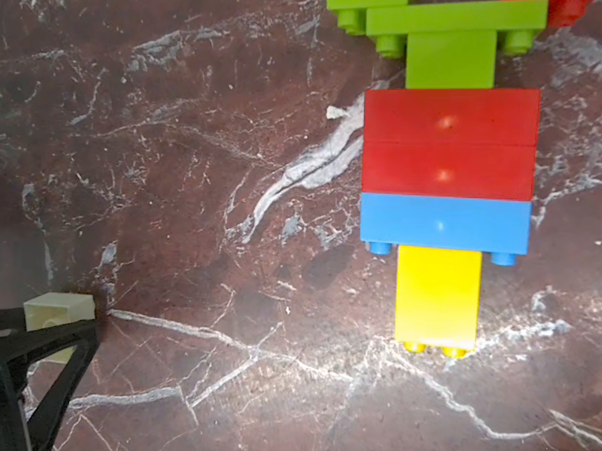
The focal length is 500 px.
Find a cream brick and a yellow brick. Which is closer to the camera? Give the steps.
Cream brick: at (56, 310), depth ≈ 28.0 cm
Yellow brick: at (438, 298), depth ≈ 20.2 cm
Depths: 20.2 < 28.0
Closer: yellow brick
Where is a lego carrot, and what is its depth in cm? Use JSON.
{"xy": [447, 159], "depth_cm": 19.3}
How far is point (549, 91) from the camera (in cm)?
20.7
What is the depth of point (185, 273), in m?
0.27
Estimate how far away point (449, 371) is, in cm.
23.7
